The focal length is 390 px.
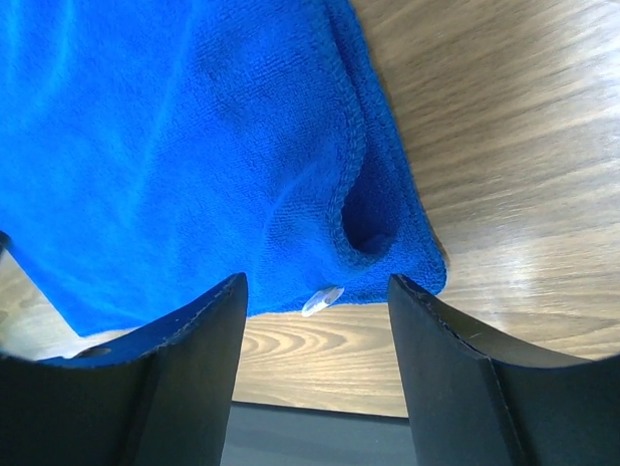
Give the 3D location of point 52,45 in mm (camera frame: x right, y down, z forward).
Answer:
(-116, -84, 179)

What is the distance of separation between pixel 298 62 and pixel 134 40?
7.1 centimetres

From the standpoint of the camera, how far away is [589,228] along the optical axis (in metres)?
0.13

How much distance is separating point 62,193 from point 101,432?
9.80 inches

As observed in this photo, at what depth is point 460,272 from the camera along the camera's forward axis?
0.541 ft

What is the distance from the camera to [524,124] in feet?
0.40

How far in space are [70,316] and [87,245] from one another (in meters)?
0.11

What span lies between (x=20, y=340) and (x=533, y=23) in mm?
645

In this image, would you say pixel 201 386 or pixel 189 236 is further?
pixel 189 236

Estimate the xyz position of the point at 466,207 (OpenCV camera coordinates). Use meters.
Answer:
(0.059, -0.010, 0.147)

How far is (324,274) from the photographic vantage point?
7.03 inches

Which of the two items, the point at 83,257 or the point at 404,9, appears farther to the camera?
the point at 83,257

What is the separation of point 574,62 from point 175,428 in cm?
13.6

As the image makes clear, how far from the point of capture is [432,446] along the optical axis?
9.4 centimetres

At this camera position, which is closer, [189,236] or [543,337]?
[543,337]

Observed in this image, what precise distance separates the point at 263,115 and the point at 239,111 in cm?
1.1

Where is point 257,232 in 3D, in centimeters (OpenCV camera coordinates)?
(-2.5, 0.0, 19.3)

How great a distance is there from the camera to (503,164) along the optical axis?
0.433ft

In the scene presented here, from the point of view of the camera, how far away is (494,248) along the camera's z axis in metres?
0.15

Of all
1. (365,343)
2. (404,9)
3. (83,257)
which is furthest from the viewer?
(83,257)

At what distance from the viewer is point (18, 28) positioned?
18.1 centimetres

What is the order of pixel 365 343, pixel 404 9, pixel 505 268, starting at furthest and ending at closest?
pixel 365 343 > pixel 505 268 > pixel 404 9

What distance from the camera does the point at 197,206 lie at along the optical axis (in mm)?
204
